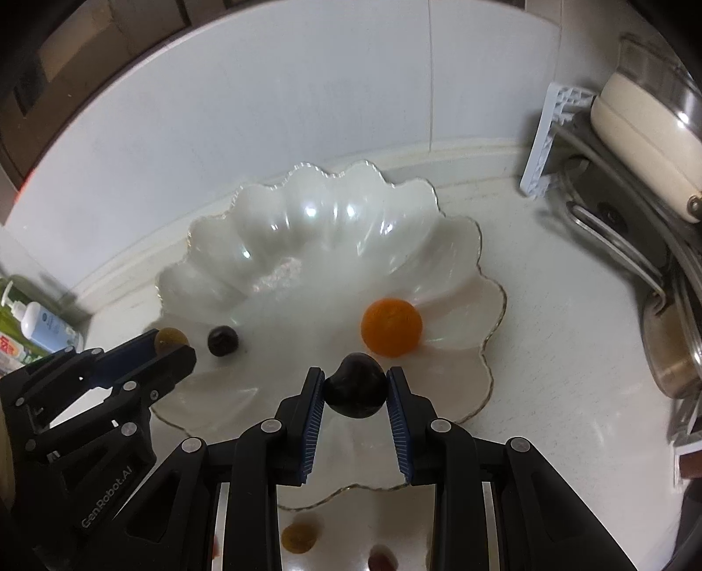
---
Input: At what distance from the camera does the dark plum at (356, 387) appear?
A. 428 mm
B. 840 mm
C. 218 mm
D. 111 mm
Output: D
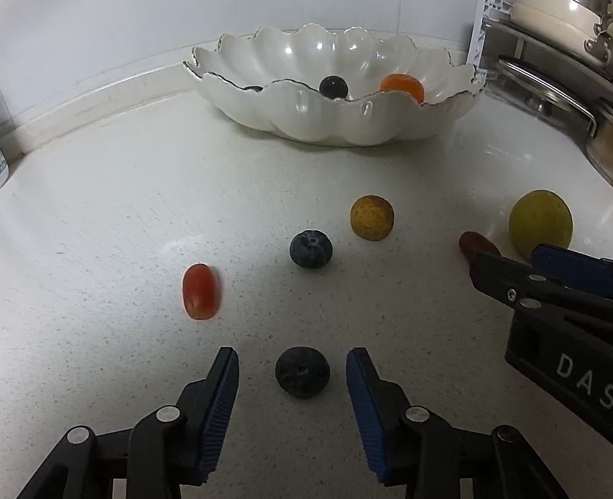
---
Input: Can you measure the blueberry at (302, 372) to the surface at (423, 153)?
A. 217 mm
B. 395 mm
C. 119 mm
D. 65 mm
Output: A
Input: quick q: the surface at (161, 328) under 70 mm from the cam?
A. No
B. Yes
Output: A
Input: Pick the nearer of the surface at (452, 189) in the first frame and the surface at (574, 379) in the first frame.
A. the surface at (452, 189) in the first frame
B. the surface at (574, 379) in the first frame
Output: B
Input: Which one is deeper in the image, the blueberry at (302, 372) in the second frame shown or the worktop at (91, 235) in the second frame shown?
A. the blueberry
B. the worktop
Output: B
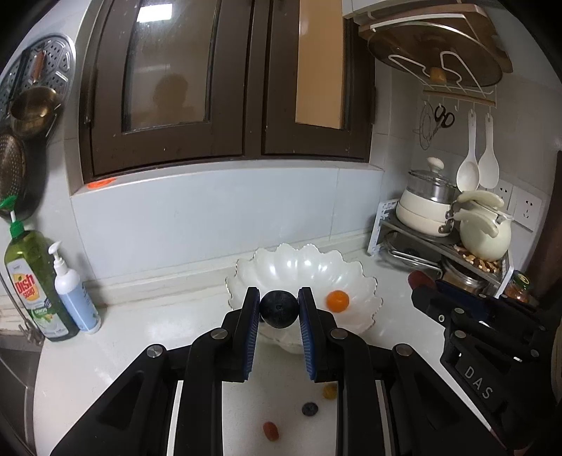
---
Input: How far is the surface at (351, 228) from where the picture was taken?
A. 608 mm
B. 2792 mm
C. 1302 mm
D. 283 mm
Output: A
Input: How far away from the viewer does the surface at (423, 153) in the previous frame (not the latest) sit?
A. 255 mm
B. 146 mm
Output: A
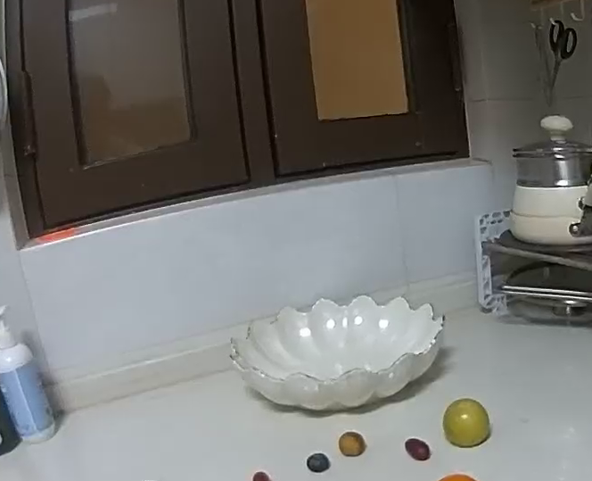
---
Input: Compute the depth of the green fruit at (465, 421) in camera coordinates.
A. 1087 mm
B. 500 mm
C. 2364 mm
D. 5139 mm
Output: B
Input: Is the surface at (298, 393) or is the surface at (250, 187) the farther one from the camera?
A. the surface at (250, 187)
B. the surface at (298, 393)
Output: A
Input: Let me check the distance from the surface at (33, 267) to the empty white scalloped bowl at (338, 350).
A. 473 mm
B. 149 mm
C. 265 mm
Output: A
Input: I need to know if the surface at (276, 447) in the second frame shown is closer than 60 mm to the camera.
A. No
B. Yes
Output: A
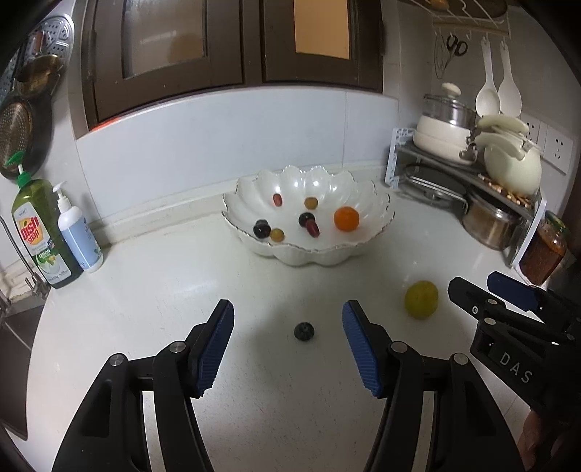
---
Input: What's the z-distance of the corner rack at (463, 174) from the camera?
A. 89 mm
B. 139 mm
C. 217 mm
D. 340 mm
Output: D
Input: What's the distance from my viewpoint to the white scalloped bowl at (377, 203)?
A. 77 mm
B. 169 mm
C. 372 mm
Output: C
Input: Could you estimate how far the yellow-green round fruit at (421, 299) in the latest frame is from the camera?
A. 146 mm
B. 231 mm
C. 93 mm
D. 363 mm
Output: B
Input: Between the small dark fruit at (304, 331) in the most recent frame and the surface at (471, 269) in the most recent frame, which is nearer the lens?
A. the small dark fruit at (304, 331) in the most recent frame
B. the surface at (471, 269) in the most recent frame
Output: A
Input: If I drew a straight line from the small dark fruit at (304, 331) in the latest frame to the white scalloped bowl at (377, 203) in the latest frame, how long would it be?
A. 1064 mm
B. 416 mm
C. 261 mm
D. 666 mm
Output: C
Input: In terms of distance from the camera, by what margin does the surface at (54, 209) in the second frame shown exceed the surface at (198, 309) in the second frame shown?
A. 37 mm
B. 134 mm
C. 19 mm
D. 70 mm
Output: D
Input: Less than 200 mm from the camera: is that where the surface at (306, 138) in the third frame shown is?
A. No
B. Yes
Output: A
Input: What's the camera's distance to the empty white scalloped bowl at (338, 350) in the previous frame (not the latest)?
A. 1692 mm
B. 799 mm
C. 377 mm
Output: B
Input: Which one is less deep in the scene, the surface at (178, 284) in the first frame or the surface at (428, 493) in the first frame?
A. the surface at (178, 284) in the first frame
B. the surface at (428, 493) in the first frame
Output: B
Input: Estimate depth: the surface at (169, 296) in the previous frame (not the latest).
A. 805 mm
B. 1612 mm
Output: A
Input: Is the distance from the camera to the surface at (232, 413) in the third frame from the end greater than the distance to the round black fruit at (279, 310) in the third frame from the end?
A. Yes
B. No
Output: A
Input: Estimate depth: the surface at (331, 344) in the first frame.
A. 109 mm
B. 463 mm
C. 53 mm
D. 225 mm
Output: D
